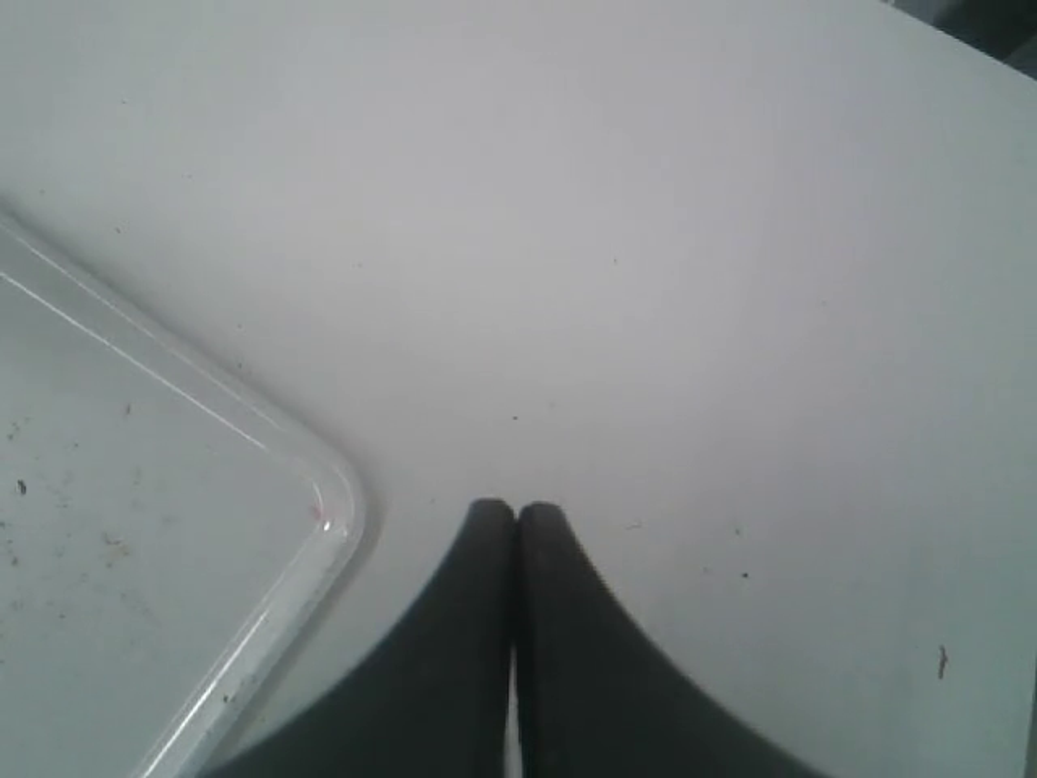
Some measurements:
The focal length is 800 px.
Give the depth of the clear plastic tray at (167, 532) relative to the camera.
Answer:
The camera sees the clear plastic tray at (167, 532) at a depth of 12 inches.
